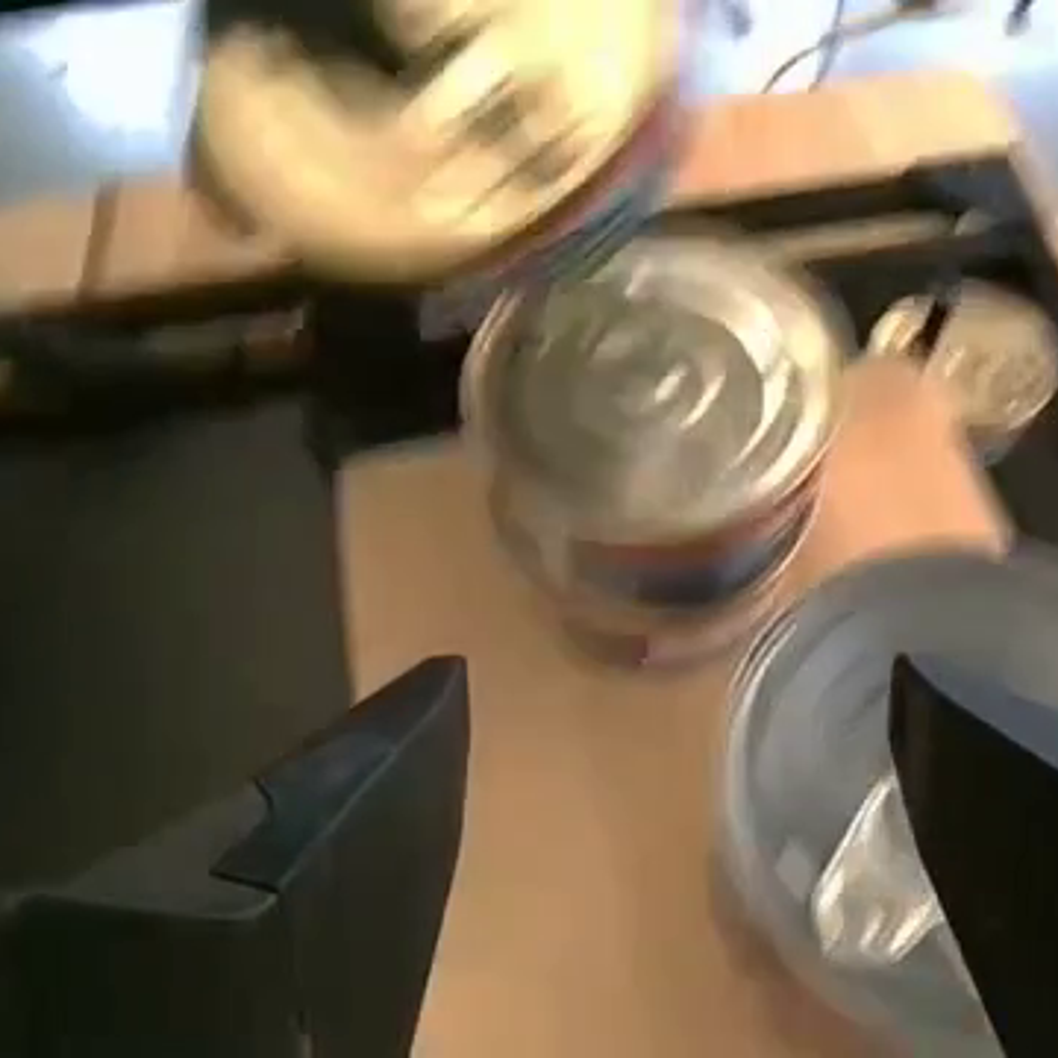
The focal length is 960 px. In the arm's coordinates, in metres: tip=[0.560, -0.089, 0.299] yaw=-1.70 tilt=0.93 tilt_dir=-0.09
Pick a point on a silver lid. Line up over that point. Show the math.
Silver lid: at (653, 371)
Where the gripper would land: (675, 937)
Error right in the picture ≈ -0.002 m
Error up in the picture ≈ 0.108 m
Picture right, in the arm's axes = (cos(yaw), sin(yaw)) = (cos(-1.70), sin(-1.70)) = (-0.129, -0.992)
Picture up, in the arm's axes = (-sin(yaw), cos(yaw)) = (0.992, -0.129)
Move = error right × picture right + error up × picture up = -0.002 × (-0.129, -0.992) + 0.108 × (0.992, -0.129) = (0.107, -0.012) m
New position = tip + move = (0.560, -0.089) + (0.107, -0.012) = (0.667, -0.101) m
Distance to move = √(0.107² + (-0.012)²) = 0.108 m
Lined up before moving (within 0.02 m)? 0.108 ≥ 0.02, so no
